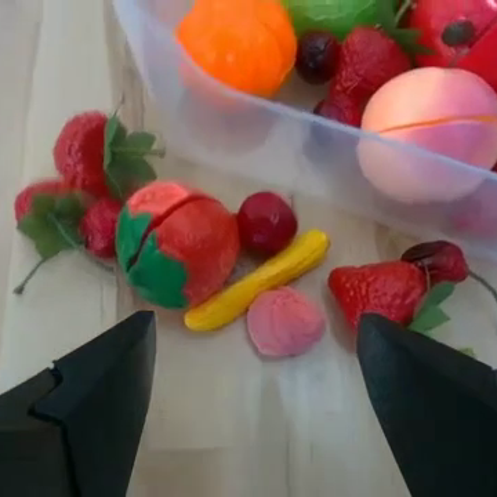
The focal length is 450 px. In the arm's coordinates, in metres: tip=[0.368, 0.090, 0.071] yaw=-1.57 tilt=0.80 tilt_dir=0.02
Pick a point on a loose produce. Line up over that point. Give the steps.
Loose produce: pixel (185, 249)
Where the gripper would land: (249, 378)
Gap right in the image ≈ -0.021 m
Gap up in the image ≈ 0.035 m
Image right, in the arm's axes = (cos(yaw), sin(yaw)) = (cos(-1.57), sin(-1.57)) = (0.001, -1.000)
Image up, in the arm's axes = (-sin(yaw), cos(yaw)) = (1.000, 0.001)
Move = gap right × image right + gap up × image up = -0.021 × (0.001, -1.000) + 0.035 × (1.000, 0.001) = (0.035, 0.021) m
New position = tip + move = (0.368, 0.090) + (0.035, 0.021) = (0.403, 0.111) m
Distance to move = √(0.035² + 0.021²) = 0.041 m
Lined up before the move (within 0.02 m)? 0.041 ≥ 0.02, so no
